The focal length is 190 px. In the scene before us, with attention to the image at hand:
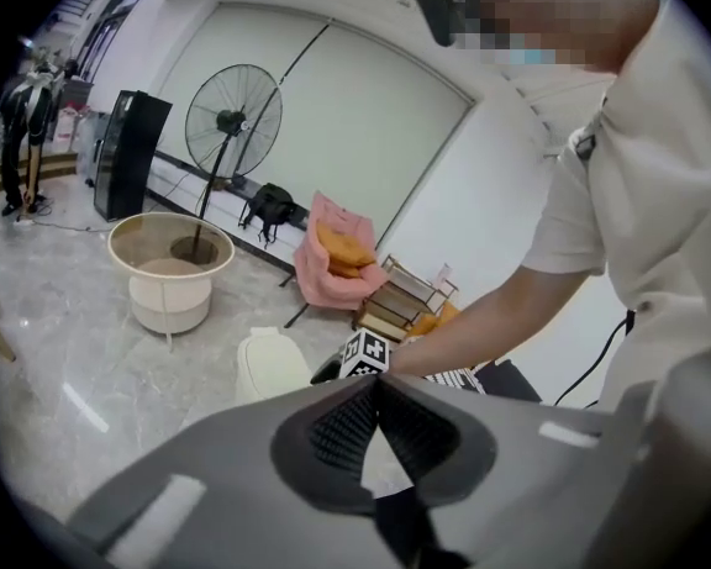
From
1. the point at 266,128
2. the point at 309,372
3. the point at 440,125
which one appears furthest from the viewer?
the point at 440,125

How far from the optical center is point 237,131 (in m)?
0.973

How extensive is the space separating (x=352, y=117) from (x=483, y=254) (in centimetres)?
197.0

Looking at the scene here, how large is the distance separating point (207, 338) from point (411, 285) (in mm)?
1746

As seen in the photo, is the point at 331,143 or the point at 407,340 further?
the point at 331,143

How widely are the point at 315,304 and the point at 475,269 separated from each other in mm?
1718

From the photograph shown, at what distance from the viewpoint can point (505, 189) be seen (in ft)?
4.965

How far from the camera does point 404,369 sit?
1.086ft

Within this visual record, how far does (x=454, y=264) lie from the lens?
180.3cm

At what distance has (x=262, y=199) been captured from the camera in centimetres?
158.2

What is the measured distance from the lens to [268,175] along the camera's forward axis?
1.674 meters

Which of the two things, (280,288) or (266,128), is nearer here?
(266,128)

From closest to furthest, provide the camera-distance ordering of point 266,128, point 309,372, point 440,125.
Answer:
point 309,372, point 266,128, point 440,125

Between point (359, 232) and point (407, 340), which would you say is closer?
point (407, 340)

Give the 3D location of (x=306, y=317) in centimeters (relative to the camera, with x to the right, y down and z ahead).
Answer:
(-39.8, 27.1, 148.7)

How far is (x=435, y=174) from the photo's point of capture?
1516 mm

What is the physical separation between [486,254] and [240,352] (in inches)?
89.13

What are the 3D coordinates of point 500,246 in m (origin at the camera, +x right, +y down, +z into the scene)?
(1.612, -0.436, 1.718)

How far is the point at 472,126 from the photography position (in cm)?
130.8

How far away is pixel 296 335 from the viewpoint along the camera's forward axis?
1274 mm

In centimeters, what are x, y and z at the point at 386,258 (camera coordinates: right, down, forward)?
(30.1, -25.0, 175.8)

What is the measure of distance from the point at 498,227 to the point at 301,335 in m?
2.201

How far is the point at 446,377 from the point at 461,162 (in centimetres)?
189.9
